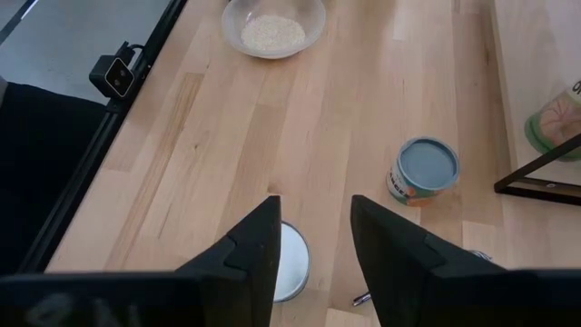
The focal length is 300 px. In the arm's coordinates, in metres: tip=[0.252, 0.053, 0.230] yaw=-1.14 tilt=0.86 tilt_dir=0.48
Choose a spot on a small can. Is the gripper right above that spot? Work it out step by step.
Small can: pixel (424, 172)
Going straight down, the gripper lands at: (309, 274)
Offset right in the picture ≈ 0.129 m
Offset up in the picture ≈ 0.110 m
Picture right, in the arm's axes = (cos(yaw), sin(yaw)) = (cos(-1.14), sin(-1.14)) = (0.418, -0.909)
Picture up, in the arm's axes = (-sin(yaw), cos(yaw)) = (0.909, 0.418)
Move = offset right × picture right + offset up × picture up = 0.129 × (0.418, -0.909) + 0.110 × (0.909, 0.418) = (0.154, -0.071) m
Target = tip + move = (0.252, 0.053) + (0.154, -0.071) = (0.406, -0.018) m
Distance to move = √(0.154² + (-0.071)²) = 0.170 m
Lined up (within 0.02 m)? 0.170 ≥ 0.02, so no
